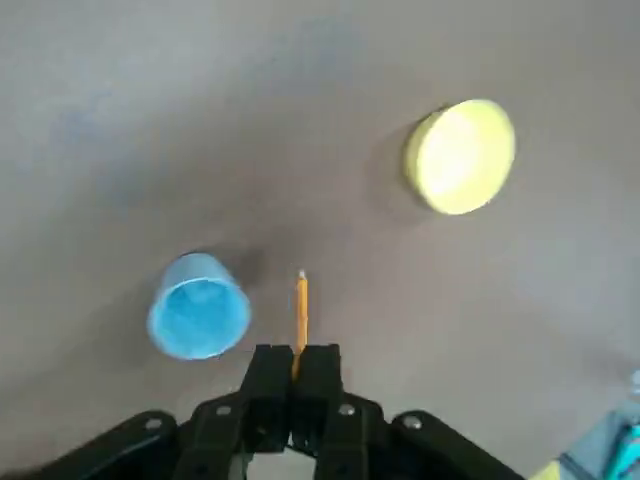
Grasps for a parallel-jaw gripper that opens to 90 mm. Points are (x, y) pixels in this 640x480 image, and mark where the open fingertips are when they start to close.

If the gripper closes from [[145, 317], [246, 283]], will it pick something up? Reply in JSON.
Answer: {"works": true}

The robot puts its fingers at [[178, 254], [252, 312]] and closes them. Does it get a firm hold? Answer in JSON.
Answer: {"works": true}

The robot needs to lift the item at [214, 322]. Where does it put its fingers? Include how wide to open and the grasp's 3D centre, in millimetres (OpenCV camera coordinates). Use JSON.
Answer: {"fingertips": [[144, 316], [249, 296]], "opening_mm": 90, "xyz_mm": [-110, 55, 342]}

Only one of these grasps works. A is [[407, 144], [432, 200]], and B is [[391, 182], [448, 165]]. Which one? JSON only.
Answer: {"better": "B", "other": "too_narrow"}

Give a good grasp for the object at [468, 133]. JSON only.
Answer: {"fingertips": [[433, 215], [444, 175]]}

